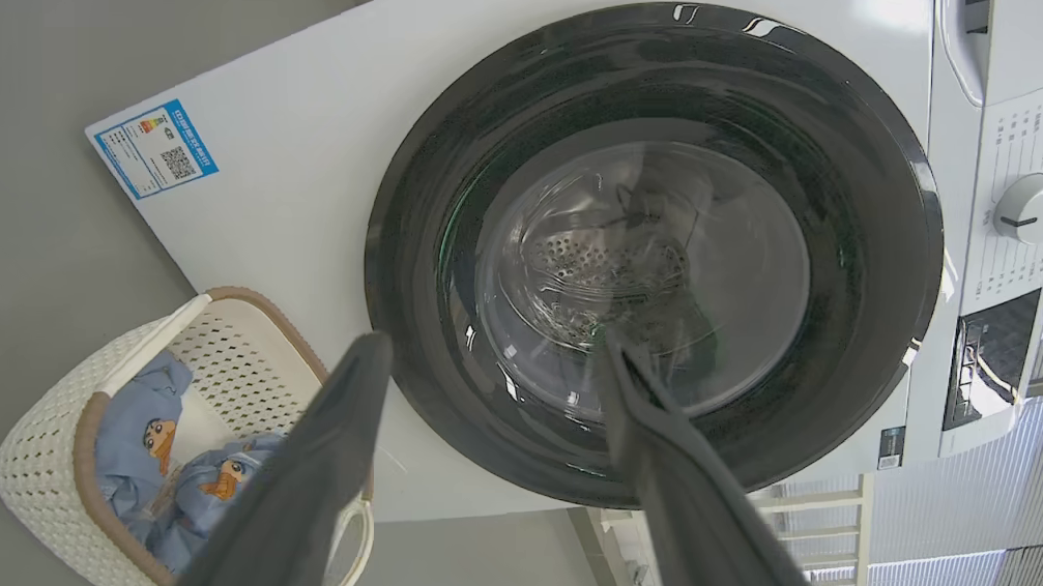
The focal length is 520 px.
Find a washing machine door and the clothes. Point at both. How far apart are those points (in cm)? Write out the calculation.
Washing machine door: at (465, 205), depth ≈ 41.0 cm
Clothes: at (129, 443), depth ≈ 37.6 cm
Difference across the image ≈ 30.7 cm
Depth difference = 41.0 - 37.6 = 3.4 cm
Total distance = √(difference across the image² + depth difference²) = √(30.7² + 3.4²) = 30.9 cm
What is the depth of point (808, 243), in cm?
40.6
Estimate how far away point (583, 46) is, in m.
0.33
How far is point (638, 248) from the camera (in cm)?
48.3
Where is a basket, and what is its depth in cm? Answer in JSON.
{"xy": [39, 474], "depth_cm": 31.9}
